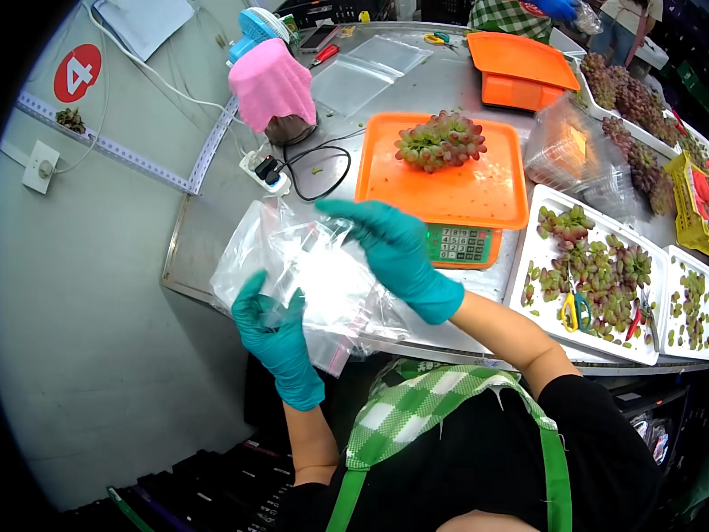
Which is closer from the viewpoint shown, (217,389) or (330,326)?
(330,326)

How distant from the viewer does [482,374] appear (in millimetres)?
222

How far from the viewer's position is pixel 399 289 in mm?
239

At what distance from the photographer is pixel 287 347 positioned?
10.16 inches

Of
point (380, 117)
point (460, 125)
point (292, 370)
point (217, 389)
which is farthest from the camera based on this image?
point (217, 389)

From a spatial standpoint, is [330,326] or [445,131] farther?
[330,326]

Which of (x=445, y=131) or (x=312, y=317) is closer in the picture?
(x=445, y=131)

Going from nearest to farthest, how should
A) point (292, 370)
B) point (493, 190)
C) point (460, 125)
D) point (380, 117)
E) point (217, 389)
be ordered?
1. point (292, 370)
2. point (460, 125)
3. point (493, 190)
4. point (380, 117)
5. point (217, 389)

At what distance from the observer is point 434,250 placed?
484 millimetres

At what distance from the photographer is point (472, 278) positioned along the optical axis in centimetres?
50.3

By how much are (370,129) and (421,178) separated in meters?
0.15

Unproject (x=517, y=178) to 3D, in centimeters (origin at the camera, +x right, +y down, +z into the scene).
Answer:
(28.5, -16.1, 40.5)

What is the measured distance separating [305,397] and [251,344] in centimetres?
9.0

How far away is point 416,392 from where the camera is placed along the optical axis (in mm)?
244

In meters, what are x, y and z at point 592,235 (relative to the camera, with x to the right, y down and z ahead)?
(0.544, -0.076, 0.448)

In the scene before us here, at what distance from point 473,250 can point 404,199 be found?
0.16 m

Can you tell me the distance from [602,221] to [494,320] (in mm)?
470

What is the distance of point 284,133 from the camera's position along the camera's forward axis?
2.086 ft

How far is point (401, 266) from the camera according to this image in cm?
22.8

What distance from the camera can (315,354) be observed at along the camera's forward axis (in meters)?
0.52

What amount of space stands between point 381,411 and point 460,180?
0.39 meters

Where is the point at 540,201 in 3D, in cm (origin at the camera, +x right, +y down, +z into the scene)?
(38.4, -14.1, 46.2)

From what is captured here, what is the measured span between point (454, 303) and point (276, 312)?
0.572ft
